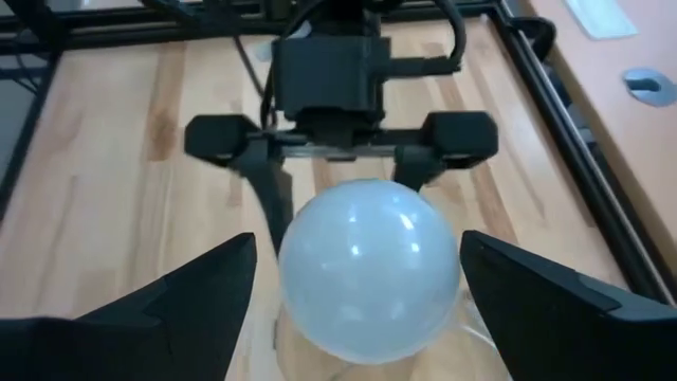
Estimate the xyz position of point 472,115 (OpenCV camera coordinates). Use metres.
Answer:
(0.079, -0.042, 0.201)

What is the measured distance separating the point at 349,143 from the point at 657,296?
40.0 cm

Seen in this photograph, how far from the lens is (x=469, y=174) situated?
460 mm

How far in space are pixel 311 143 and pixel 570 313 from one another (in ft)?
0.579

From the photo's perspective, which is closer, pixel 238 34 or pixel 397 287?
pixel 397 287

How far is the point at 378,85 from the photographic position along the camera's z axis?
0.595 feet

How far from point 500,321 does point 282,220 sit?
0.156 m

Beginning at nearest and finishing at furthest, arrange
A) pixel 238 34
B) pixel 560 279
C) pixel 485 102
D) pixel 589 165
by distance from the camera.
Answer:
1. pixel 560 279
2. pixel 589 165
3. pixel 485 102
4. pixel 238 34

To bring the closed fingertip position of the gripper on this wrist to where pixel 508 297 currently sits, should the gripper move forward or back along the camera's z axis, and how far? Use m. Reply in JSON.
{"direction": "back", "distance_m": 0.025}

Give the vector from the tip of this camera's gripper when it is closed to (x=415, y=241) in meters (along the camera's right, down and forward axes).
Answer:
(0.012, -0.003, -0.009)

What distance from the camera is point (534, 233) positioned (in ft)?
1.381

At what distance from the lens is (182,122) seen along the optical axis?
0.500 meters

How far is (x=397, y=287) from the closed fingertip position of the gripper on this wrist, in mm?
17

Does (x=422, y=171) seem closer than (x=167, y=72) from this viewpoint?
Yes

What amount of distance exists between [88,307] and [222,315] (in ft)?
1.299

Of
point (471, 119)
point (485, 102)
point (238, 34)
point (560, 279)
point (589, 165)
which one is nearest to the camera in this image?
point (560, 279)

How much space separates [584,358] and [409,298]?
0.137 ft

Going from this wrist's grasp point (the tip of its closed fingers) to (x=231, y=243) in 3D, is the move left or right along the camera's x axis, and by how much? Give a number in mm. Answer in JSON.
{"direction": "left", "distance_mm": 40}

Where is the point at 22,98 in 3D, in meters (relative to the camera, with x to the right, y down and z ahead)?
(-0.475, -0.136, 0.521)

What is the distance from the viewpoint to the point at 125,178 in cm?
45.5

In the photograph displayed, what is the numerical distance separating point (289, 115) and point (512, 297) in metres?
0.157

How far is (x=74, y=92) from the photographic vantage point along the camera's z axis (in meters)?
0.528

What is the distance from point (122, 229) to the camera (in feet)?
1.380

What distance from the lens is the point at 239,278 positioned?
0.301 feet

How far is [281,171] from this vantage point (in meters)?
0.221

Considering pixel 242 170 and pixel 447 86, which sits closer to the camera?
pixel 242 170

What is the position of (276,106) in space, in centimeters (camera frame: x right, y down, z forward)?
(-3.3, -4.5, 19.2)
